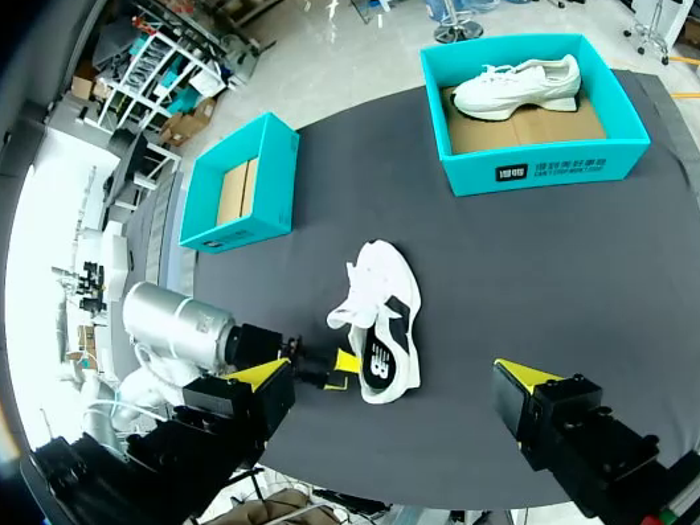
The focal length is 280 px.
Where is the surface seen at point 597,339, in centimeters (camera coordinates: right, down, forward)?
(41.7, 13.6, 32.3)

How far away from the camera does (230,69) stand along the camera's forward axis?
2.486 metres

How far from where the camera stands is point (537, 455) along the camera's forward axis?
0.058 m

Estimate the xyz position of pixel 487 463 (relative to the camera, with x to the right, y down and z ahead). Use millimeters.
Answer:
(241, 384, 375)

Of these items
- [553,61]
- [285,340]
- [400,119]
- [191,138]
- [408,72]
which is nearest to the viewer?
[553,61]

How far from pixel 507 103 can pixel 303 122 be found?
183.1 centimetres

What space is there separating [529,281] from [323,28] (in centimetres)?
324.5

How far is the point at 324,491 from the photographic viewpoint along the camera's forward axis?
869 millimetres

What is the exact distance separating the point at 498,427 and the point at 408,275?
1.097ft

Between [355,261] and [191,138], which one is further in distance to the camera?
[191,138]

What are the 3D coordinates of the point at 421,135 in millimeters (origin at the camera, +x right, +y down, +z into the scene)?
(149, -281, 553)

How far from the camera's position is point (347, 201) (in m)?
0.617

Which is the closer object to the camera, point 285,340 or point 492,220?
point 492,220

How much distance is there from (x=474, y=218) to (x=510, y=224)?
0.068m

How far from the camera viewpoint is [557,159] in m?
0.322

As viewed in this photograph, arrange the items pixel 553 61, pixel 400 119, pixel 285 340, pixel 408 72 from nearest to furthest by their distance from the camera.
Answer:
pixel 553 61, pixel 400 119, pixel 285 340, pixel 408 72

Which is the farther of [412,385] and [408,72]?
[408,72]

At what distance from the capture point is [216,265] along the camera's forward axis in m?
0.839

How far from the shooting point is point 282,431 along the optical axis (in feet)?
2.019

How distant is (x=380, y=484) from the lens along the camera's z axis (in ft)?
1.532

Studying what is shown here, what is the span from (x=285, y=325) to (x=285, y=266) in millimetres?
144

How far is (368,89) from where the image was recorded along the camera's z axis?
1694 mm

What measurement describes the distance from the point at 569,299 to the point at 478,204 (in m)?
0.246
